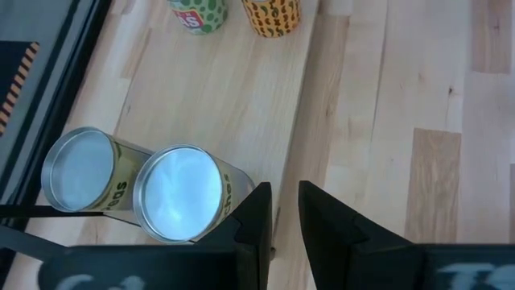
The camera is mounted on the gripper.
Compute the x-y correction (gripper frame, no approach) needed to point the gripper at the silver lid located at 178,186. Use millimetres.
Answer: 68 left, 33 down
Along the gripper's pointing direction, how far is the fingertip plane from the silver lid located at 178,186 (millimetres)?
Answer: 66
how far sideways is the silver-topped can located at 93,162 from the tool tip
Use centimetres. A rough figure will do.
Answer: 14 left
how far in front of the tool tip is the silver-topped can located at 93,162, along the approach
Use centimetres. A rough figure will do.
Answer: 9
